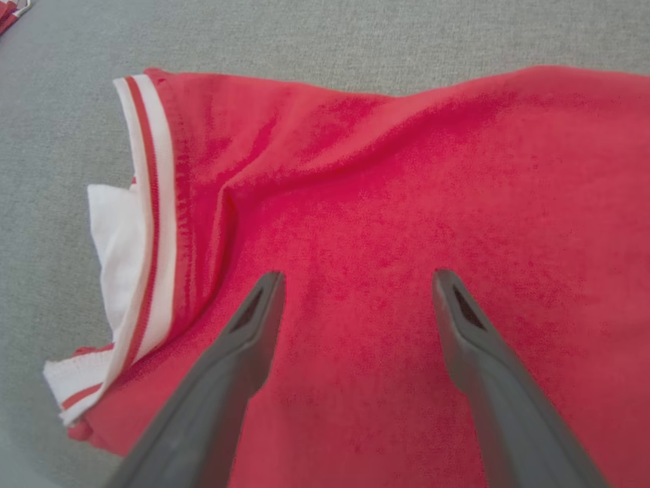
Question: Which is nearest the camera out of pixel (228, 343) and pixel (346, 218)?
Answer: Of pixel (228, 343) and pixel (346, 218), nearest the camera position is pixel (228, 343).

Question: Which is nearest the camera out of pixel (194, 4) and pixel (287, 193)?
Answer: Of pixel (194, 4) and pixel (287, 193), nearest the camera position is pixel (287, 193).

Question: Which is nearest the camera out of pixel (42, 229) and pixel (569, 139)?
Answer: Of pixel (42, 229) and pixel (569, 139), nearest the camera position is pixel (569, 139).

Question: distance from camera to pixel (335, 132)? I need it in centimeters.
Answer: The distance from the camera to pixel (335, 132) comes out to 15.5 centimetres.

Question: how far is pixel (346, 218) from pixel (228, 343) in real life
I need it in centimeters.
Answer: The direct distance between pixel (228, 343) and pixel (346, 218) works out to 8.1 centimetres.

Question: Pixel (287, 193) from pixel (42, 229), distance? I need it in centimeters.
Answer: Pixel (287, 193) and pixel (42, 229) are 17.4 centimetres apart.

